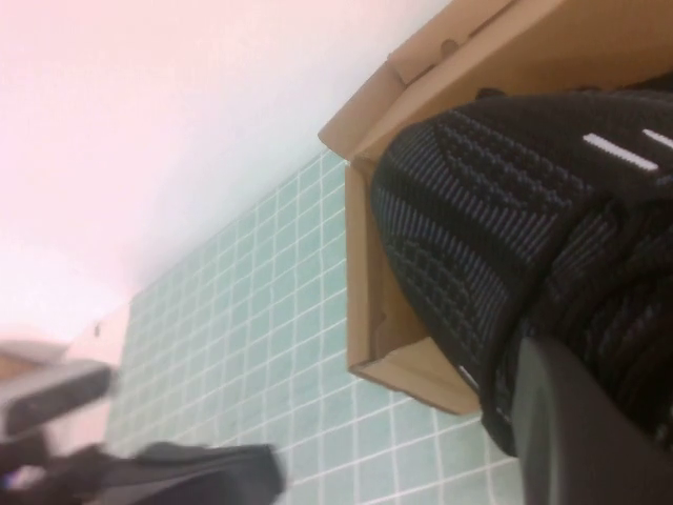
the point at [202, 303] compared to the point at [72, 148], nearer: The point at [72, 148]
the point at [64, 147] compared to the point at [440, 433], nearer: The point at [440, 433]
the point at [401, 48] compared to the point at [84, 278], nearer: The point at [401, 48]
measured distance the point at [64, 147] to the point at [440, 433]: 0.578 m
real distance the point at [84, 278] to the point at [122, 391]: 0.190 m
